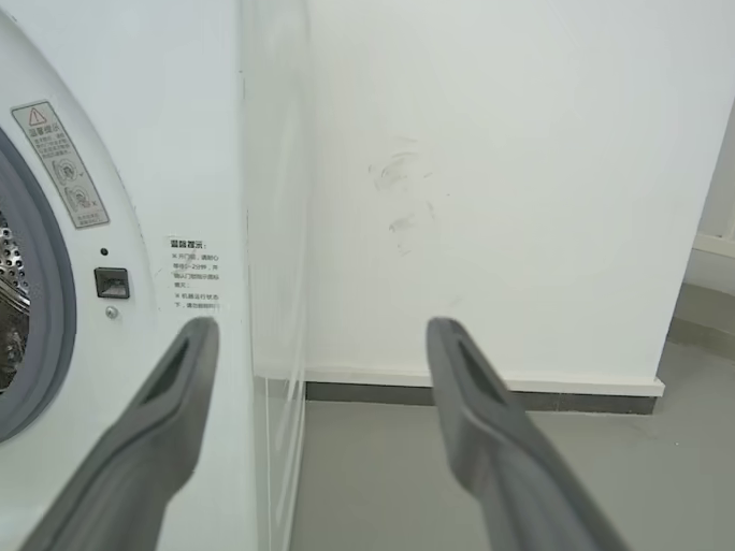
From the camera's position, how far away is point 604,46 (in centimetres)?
86.7

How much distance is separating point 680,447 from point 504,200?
560 mm

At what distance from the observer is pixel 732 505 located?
86.4cm

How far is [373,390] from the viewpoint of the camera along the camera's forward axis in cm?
106.9

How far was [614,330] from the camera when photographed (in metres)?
1.034

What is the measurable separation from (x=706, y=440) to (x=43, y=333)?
1114 millimetres

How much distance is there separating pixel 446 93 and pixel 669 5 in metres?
0.347

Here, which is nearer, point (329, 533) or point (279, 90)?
point (279, 90)

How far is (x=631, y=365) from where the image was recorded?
1.059m

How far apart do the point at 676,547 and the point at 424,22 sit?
0.864m

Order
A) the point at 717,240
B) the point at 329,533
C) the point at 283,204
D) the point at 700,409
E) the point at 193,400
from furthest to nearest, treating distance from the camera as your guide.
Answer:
the point at 717,240
the point at 700,409
the point at 329,533
the point at 283,204
the point at 193,400

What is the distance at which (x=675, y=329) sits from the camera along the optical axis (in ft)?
4.569

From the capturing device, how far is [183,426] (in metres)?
0.086

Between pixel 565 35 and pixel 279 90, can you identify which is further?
pixel 565 35

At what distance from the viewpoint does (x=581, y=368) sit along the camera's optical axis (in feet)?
3.477

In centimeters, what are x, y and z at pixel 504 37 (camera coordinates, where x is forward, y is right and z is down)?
(85.9, 20.8, -36.8)

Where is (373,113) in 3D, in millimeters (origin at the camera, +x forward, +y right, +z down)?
(892, 7, -267)

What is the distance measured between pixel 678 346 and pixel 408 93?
96.6 centimetres

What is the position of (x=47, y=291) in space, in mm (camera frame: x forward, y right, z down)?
(351, -224, 10)

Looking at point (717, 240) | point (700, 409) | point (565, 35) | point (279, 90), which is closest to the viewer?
point (279, 90)

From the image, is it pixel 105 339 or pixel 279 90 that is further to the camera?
pixel 279 90

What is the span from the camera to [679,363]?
128.5 cm
